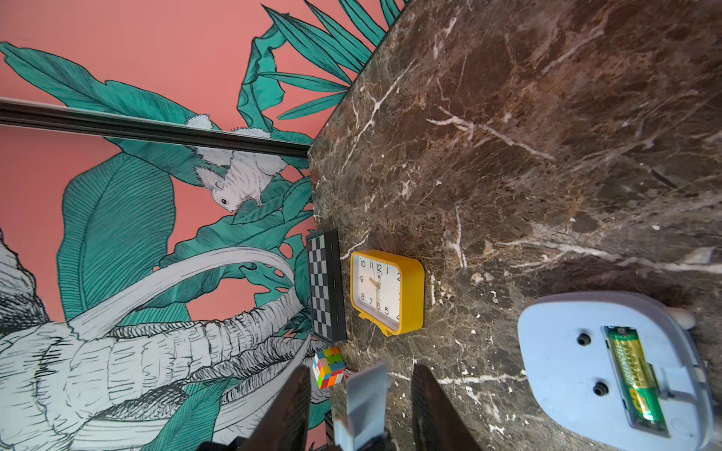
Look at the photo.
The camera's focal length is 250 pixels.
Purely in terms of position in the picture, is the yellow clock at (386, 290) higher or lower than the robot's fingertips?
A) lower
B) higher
B)
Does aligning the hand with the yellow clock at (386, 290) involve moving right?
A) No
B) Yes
B)
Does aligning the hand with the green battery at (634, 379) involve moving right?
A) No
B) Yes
B)
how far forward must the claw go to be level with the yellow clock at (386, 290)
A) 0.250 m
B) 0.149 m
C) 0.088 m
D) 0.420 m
A)
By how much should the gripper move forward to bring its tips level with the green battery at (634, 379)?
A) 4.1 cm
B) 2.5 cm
A)
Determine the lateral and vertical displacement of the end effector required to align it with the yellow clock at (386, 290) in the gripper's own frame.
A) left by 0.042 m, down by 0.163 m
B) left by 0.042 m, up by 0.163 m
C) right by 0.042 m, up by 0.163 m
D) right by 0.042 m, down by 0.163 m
D)
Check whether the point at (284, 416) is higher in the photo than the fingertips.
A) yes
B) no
B)
